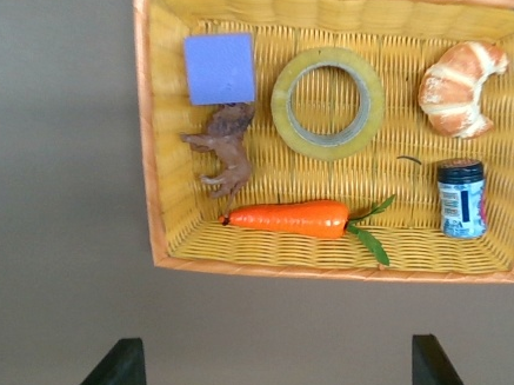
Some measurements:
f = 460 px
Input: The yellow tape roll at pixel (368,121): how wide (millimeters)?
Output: The width across the yellow tape roll at pixel (368,121) works out to 109mm.
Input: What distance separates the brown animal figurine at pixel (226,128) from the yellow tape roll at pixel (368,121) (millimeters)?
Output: The vector from the brown animal figurine at pixel (226,128) to the yellow tape roll at pixel (368,121) has a length of 144mm.
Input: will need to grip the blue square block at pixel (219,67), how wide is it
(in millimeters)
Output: The physical width of the blue square block at pixel (219,67) comes out to 61mm.
